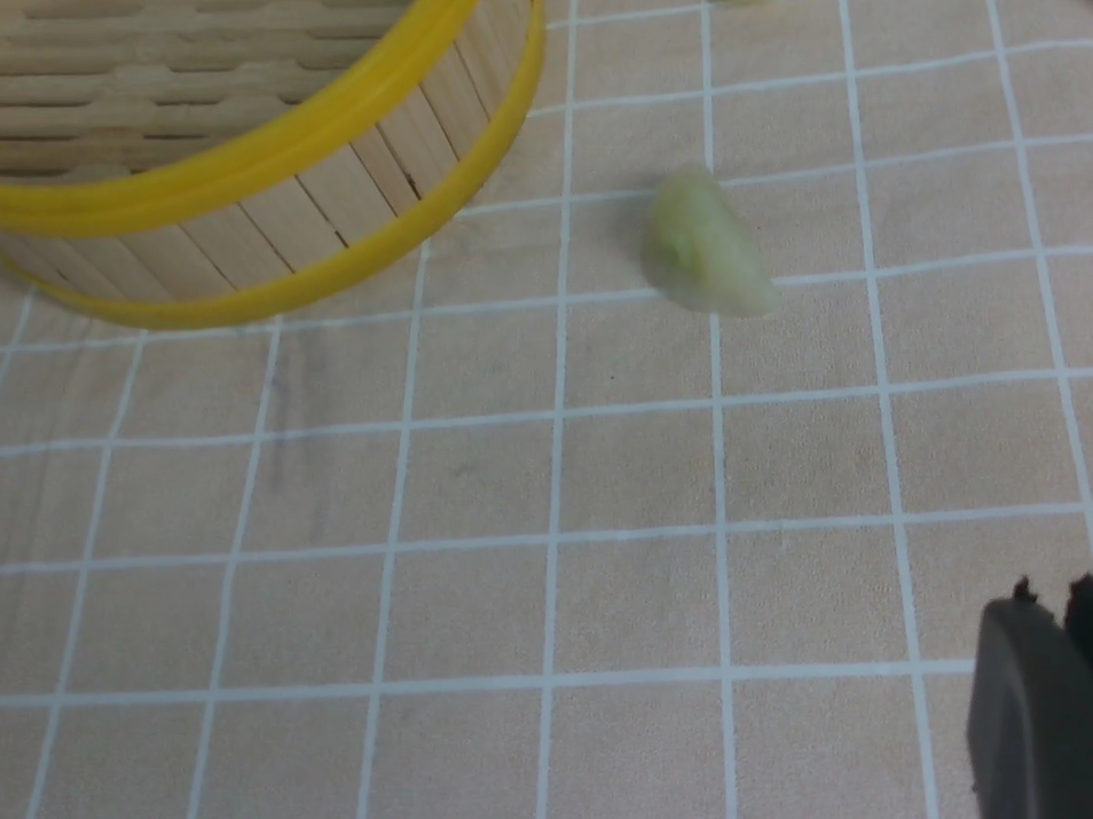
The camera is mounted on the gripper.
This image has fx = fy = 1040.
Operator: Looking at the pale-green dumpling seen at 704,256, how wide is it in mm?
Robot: 34 mm.
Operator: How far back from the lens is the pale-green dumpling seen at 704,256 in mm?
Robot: 315 mm.
